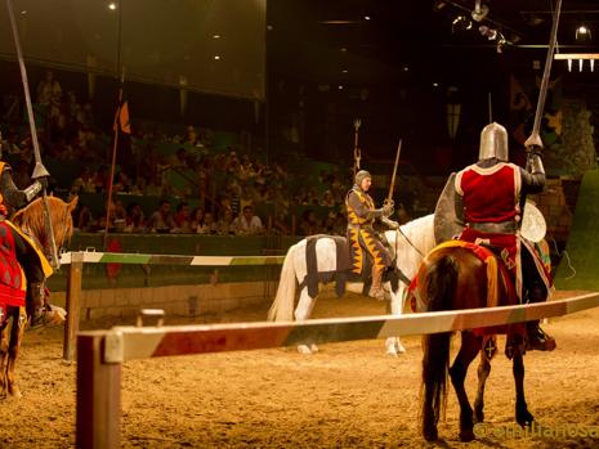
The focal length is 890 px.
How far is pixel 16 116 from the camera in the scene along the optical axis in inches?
599

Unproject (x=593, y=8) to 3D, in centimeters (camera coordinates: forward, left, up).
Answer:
(1631, -534, 394)

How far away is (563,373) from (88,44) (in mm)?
12105

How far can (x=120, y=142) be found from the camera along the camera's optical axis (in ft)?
52.3

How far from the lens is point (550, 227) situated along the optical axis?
23.6m

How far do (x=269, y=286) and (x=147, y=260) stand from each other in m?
6.41

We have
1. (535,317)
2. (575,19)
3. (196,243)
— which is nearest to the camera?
(535,317)

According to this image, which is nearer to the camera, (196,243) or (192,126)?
(196,243)

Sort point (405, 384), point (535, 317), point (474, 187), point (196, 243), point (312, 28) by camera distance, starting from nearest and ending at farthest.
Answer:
1. point (535, 317)
2. point (474, 187)
3. point (405, 384)
4. point (196, 243)
5. point (312, 28)

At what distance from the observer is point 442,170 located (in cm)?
2737

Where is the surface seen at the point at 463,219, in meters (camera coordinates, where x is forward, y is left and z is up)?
(6.07, -1.11, 0.03)

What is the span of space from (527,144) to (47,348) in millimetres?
5551

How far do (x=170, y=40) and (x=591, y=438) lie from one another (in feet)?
48.4

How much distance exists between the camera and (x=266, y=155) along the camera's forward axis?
20845mm

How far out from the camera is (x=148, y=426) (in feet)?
18.3

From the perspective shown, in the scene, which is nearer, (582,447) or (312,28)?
(582,447)

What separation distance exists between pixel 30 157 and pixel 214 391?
308 inches

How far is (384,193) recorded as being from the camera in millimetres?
25031

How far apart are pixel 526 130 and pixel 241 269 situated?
12.7 m

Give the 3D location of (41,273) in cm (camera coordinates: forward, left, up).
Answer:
(674, 197, -37)

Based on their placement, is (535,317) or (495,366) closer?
(535,317)

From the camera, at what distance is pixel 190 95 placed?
65.8ft

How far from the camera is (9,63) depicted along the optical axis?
1618cm
